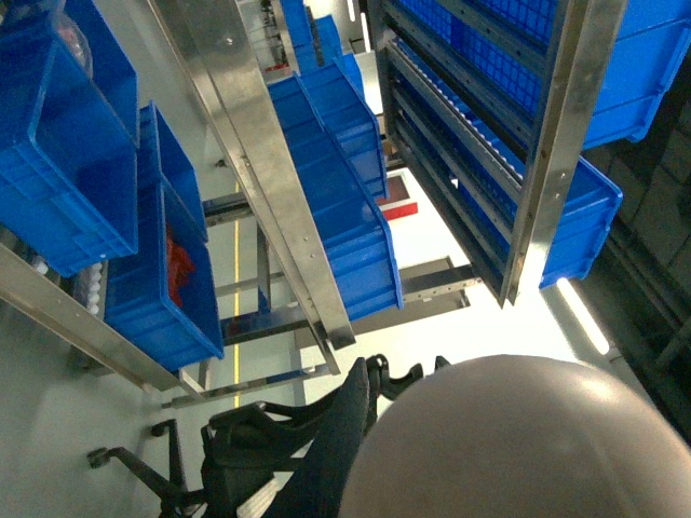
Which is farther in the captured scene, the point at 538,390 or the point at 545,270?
the point at 545,270

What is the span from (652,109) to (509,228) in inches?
16.09

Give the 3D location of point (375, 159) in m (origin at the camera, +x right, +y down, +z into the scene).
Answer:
(0.065, -0.374, 1.483)

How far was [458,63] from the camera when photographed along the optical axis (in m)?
1.068

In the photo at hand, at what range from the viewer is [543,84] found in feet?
2.389

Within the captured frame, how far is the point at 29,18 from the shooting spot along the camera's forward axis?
103.2 cm

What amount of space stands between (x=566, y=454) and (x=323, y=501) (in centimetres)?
3.9

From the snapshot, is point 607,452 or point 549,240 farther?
point 549,240

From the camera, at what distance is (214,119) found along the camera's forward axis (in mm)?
648

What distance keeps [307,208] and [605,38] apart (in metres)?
0.553

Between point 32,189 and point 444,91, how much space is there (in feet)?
3.560

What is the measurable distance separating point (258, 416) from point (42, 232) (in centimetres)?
94.6

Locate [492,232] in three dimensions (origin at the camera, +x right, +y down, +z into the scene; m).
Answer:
(0.410, -0.108, 1.302)

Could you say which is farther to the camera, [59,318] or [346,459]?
[59,318]

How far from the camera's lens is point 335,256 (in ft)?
3.283

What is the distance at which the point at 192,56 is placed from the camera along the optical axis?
1.872 feet

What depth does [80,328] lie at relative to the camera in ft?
3.233

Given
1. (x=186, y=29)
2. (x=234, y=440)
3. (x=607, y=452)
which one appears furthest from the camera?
(x=234, y=440)

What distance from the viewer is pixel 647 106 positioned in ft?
2.673

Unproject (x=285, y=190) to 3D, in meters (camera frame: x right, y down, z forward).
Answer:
(-0.128, -0.141, 0.785)

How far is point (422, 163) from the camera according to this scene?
5.387 ft

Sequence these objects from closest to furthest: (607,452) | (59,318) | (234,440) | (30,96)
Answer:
(607,452)
(30,96)
(59,318)
(234,440)

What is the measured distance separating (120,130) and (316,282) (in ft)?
2.226
